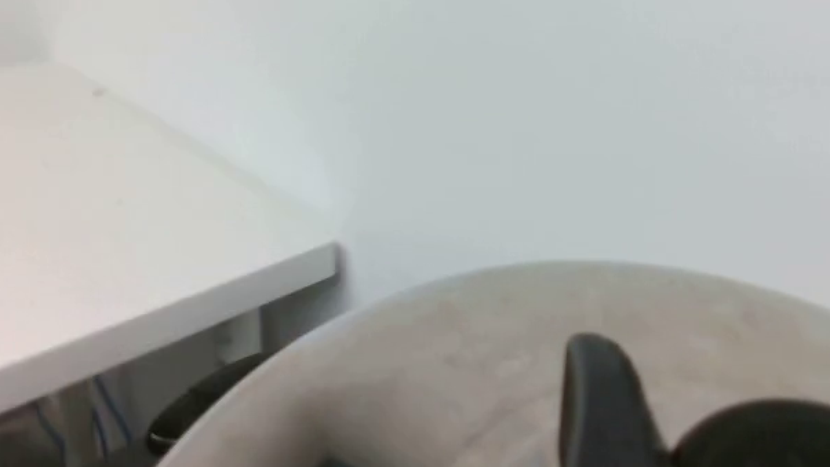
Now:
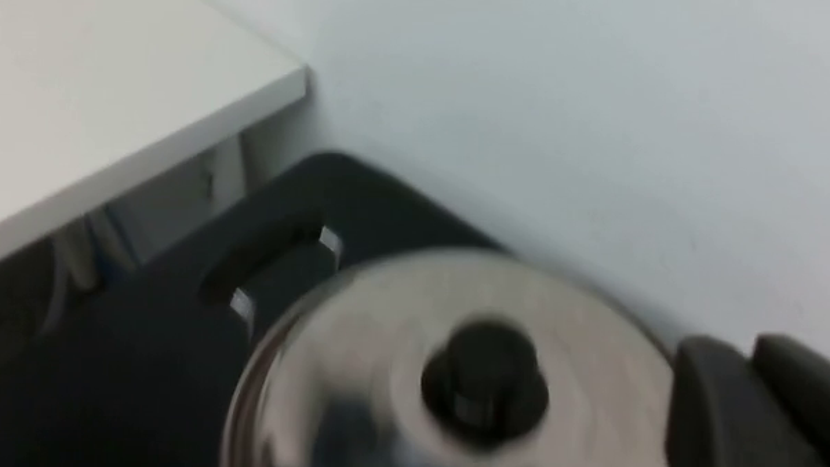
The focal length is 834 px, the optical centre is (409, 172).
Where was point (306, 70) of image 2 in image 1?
[335, 247]
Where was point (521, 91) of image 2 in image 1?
[568, 248]
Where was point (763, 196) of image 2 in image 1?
out of view
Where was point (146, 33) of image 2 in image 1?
[173, 207]
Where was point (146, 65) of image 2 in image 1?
[166, 235]
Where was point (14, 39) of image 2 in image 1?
[36, 208]
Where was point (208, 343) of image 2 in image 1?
out of view
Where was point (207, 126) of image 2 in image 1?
[219, 297]
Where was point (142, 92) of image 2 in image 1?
[155, 261]
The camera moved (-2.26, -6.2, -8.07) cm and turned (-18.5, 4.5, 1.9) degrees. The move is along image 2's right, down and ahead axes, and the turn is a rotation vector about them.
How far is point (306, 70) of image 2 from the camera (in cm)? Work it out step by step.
Same point in image 1: (335, 247)
Lens distortion: small
Without the rotation = (335, 247) rotated by (18.5, -4.5, -1.9) degrees = (263, -23)
Disparity in y = -23 - 70 = -93 px
Pixels from centre = -23 - 172 = -195 px
Depth = (focal length * move down - pixels from centre * move ahead) / disparity = (834 * (-6.2) - (-195) * (-8.07)) / (-93) = (-5170.8 - 1573.65) / (-93) = -6744.45 / (-93) = 72.5 cm
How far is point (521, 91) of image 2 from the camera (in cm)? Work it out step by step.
Same point in image 1: (568, 248)
Lens distortion: small
Without the rotation = (568, 248) rotated by (18.5, -4.5, -1.9) degrees = (501, -29)
Disparity in y = -29 - 91 = -120 px
Pixels from centre = -29 - 172 = -201 px
Depth = (focal length * move down - pixels from centre * move ahead) / disparity = (834 * (-6.2) - (-201) * (-8.07)) / (-120) = (-5170.8 - 1622.07) / (-120) = -6792.87 / (-120) = 56.6 cm
